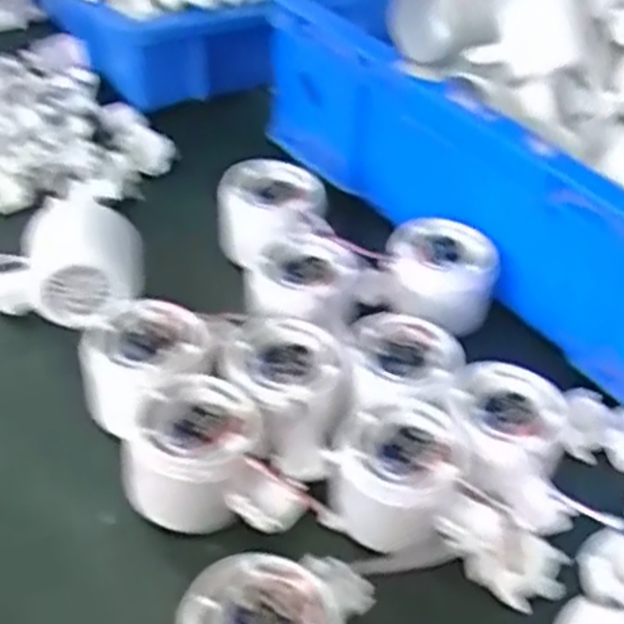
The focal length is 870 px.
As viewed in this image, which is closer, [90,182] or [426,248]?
[426,248]

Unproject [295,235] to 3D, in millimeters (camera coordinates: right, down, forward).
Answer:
(-10, -45, 508)

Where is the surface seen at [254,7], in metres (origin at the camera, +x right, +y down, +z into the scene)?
(-0.043, -0.228, 0.660)

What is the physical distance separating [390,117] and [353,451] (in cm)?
24.0

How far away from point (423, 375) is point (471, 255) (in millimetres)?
111

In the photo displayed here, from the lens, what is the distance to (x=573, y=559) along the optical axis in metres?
0.40

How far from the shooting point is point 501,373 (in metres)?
0.44

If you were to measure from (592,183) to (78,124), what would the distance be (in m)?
0.38

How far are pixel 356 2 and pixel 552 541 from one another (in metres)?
0.44

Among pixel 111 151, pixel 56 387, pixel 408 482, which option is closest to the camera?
pixel 408 482

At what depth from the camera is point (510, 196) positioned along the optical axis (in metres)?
0.49

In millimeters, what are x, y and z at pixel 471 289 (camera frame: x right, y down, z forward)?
(95, -13, 510)

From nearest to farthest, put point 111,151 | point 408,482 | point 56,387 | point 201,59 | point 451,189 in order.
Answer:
point 408,482
point 56,387
point 451,189
point 111,151
point 201,59

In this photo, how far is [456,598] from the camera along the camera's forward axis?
1.313 feet

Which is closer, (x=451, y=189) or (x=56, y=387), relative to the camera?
(x=56, y=387)

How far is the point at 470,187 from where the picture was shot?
52.2 centimetres

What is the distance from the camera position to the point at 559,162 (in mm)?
455

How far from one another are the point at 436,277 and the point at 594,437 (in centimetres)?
12.9

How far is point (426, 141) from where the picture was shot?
1.740 feet

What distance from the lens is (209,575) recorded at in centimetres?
34.0

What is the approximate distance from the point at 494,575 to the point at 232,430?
0.14 meters

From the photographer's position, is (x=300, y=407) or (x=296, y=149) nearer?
(x=300, y=407)

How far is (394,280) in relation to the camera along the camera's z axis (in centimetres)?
52.4
